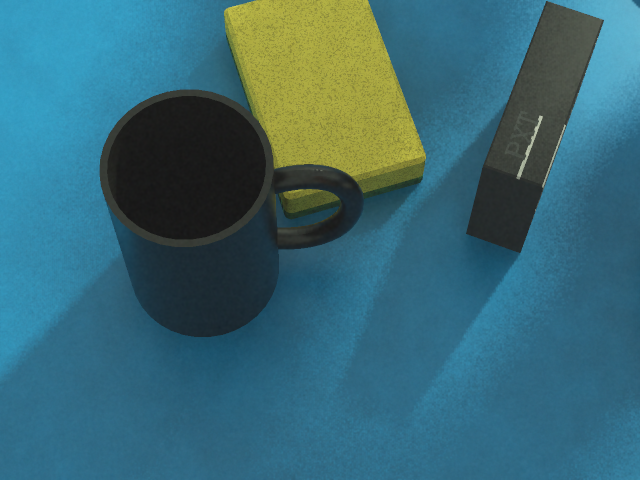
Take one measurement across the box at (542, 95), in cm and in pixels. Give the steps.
Physical span ≈ 10.9 cm
Edges: (490, 241), (574, 10)
Apparent span = √((574 - 490)² + (241 - 10)²) = 246 px
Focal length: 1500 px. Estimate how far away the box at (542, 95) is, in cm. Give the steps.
Distance from the camera = focal length · physical span / apparent span = 1500 · 10.9 / 246 = 66.5 cm
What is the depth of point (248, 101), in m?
0.700
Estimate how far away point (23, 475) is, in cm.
63.7
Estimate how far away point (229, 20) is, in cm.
69.4
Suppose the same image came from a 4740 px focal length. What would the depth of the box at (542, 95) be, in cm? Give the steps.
Distance from the camera = focal length · physical span / apparent span = 4740 · 10.9 / 246 = 210.0 cm
